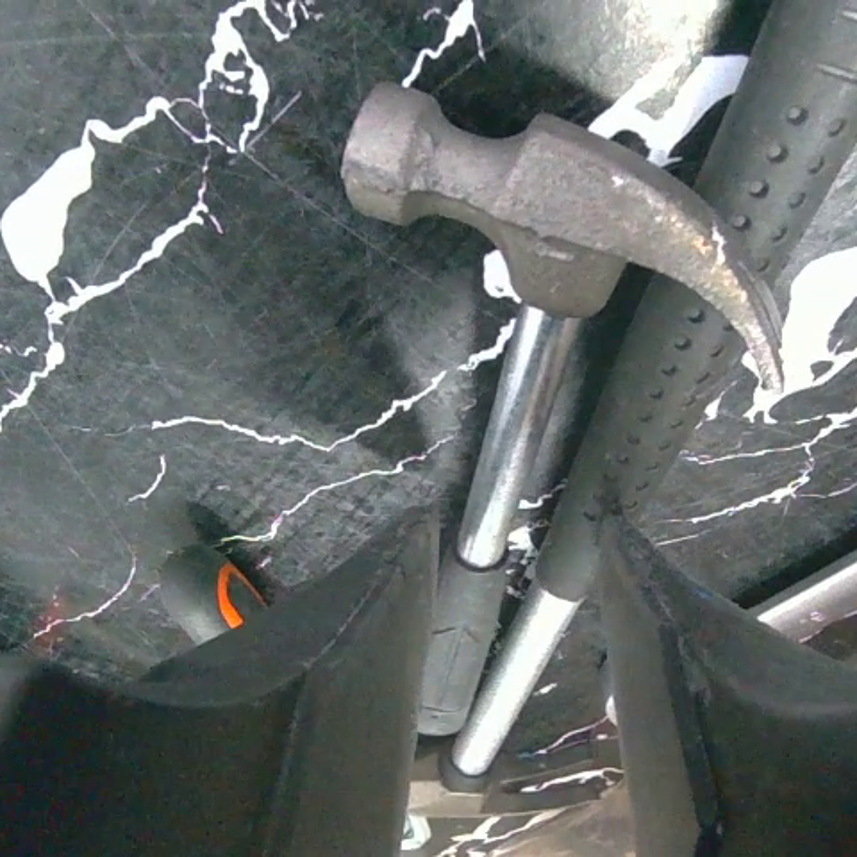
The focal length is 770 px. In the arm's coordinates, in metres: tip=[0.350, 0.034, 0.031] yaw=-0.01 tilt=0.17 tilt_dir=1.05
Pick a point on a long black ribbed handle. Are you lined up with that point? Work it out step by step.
Long black ribbed handle: pixel (836, 45)
Spot straight below the gripper: (512, 515)
Offset right in the picture: about 0.040 m
Offset up in the picture: about 0.086 m
Picture right, in the arm's axes = (cos(yaw), sin(yaw)) = (cos(-0.01), sin(-0.01)) = (1.000, -0.010)
Picture up, in the arm's axes = (-sin(yaw), cos(yaw)) = (0.010, 1.000)
Move = offset right * picture right + offset up * picture up = 0.040 * (1.000, -0.010) + 0.086 * (0.010, 1.000) = (0.041, 0.086) m
Target = tip + move = (0.350, 0.034) + (0.041, 0.086) = (0.391, 0.120) m
Distance to move = sqrt(0.041^2 + 0.086^2) = 0.095 m
Lined up (within 0.02 m)? 0.095 >= 0.02, so no
